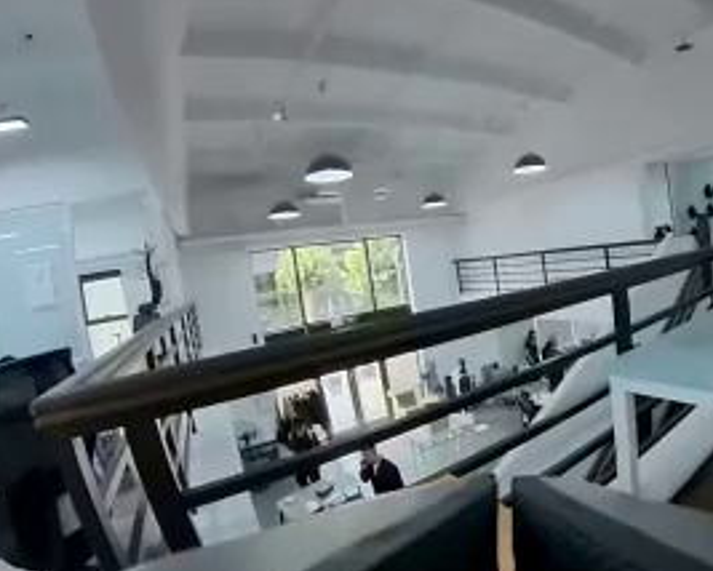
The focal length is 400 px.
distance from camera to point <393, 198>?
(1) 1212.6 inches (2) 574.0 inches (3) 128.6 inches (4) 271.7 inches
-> 4
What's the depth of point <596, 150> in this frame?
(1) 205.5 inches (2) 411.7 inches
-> 1
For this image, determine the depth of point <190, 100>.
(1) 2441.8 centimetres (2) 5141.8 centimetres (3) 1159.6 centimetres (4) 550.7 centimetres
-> 4
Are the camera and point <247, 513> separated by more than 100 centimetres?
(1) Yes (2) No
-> 1
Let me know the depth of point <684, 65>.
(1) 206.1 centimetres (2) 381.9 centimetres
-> 2
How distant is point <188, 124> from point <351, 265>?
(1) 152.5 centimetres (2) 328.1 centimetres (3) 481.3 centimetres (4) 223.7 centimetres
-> 2
